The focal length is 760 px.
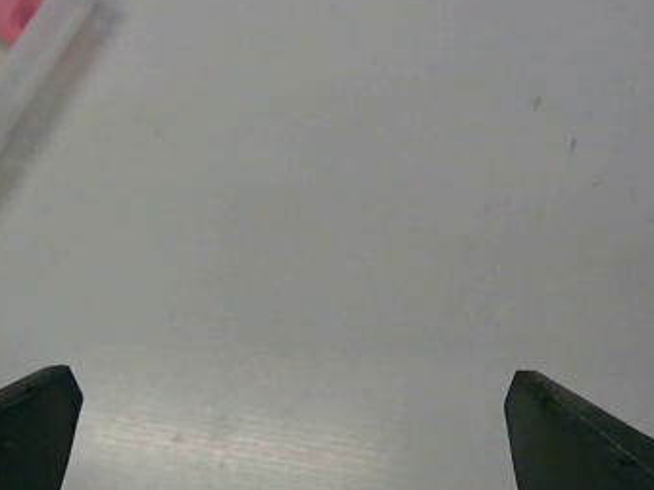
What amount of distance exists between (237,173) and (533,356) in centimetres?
22.0

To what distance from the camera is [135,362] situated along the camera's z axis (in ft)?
1.526

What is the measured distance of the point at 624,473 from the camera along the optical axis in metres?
0.092

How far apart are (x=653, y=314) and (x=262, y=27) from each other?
1.049 feet

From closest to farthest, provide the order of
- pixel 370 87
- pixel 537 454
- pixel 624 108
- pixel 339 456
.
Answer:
pixel 537 454 → pixel 339 456 → pixel 624 108 → pixel 370 87

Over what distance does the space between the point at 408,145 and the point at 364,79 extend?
59mm

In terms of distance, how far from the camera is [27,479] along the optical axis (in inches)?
4.88

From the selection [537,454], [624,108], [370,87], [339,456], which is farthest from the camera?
[370,87]

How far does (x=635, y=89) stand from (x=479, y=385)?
20.4 cm

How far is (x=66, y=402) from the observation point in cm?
14.7

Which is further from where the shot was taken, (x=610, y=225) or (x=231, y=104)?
(x=231, y=104)

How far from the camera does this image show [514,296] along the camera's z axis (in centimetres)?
42.9

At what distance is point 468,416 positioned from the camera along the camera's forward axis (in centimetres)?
41.0

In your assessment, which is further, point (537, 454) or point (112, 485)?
point (112, 485)

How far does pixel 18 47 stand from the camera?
523 millimetres

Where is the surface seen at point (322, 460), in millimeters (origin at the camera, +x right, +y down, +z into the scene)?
(-3, 121, 418)

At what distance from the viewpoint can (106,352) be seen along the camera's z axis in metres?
0.472

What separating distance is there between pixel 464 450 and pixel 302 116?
0.238 m

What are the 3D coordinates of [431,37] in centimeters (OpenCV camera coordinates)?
(6.9, -13.6, 50.6)

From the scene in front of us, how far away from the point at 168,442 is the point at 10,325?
14.2 cm

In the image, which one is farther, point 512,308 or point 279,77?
point 279,77

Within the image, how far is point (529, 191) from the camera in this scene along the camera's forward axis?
17.75 inches

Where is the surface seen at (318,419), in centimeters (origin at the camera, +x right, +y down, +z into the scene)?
(-0.5, 10.0, 42.7)
